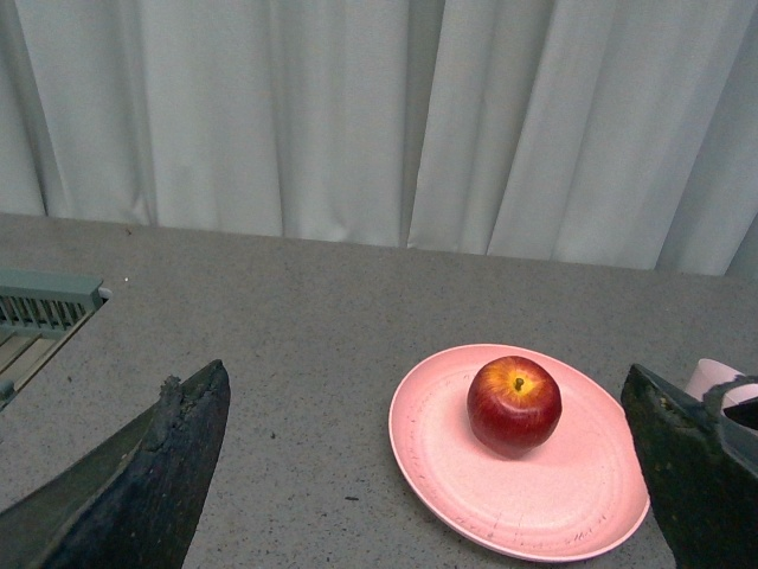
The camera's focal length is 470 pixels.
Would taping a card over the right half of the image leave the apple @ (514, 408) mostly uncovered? No.
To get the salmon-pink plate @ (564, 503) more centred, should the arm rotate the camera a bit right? Yes.
